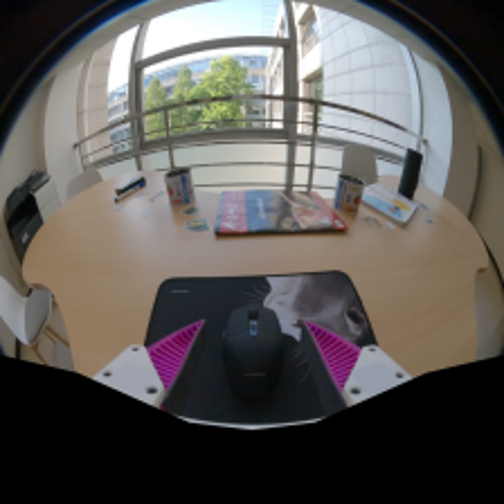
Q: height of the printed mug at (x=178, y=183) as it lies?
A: 8.3 cm
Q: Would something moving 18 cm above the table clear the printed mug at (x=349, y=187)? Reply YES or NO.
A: YES
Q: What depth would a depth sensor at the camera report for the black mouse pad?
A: 16.3 cm
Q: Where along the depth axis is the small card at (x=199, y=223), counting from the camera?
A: 41.3 cm
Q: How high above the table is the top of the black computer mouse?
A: 4.2 cm
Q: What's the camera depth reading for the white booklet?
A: 48.5 cm
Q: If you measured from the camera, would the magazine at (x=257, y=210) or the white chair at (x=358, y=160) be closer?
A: the magazine
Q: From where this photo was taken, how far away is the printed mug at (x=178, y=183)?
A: 44.4 cm
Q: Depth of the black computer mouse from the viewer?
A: 17.2 cm
